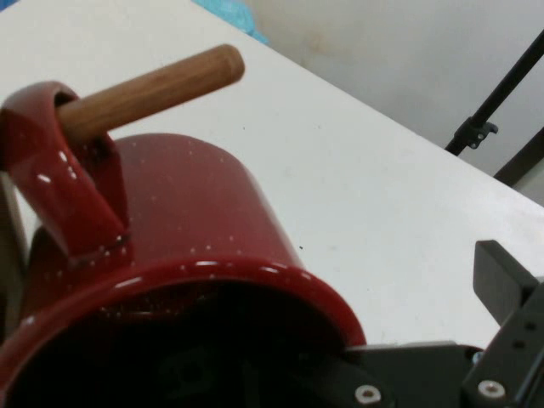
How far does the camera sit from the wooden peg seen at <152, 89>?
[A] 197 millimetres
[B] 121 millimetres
[B] 121 millimetres
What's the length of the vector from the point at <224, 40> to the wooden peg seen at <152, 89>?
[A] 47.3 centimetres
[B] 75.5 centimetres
[A] 47.3 centimetres
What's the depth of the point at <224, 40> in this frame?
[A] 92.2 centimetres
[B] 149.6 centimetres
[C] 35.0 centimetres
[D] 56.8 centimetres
[D] 56.8 centimetres
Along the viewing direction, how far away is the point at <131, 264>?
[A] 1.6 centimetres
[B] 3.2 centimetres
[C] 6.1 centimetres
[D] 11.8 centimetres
[D] 11.8 centimetres
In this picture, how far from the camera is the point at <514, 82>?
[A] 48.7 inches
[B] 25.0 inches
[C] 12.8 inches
[B] 25.0 inches
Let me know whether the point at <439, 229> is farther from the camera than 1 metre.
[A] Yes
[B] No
[B] No
